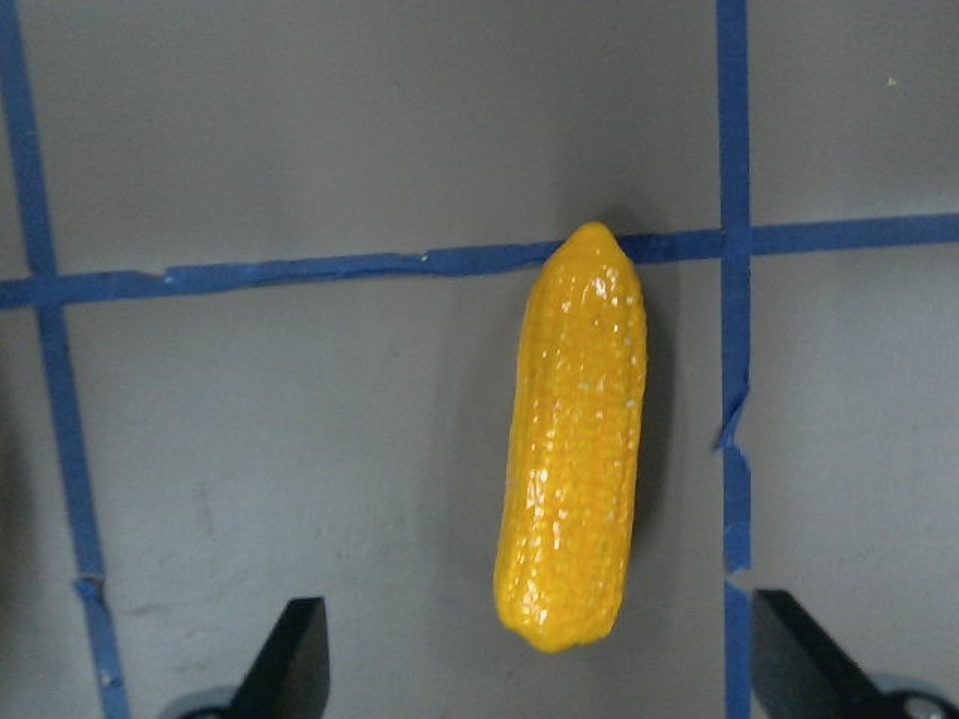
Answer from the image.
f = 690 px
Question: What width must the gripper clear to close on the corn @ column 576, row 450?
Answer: approx. 0.040 m

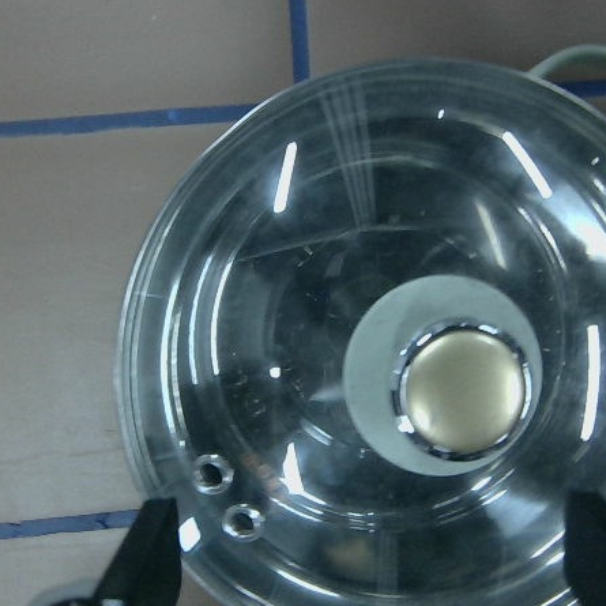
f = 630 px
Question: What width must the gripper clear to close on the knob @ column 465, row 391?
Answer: approx. 0.037 m

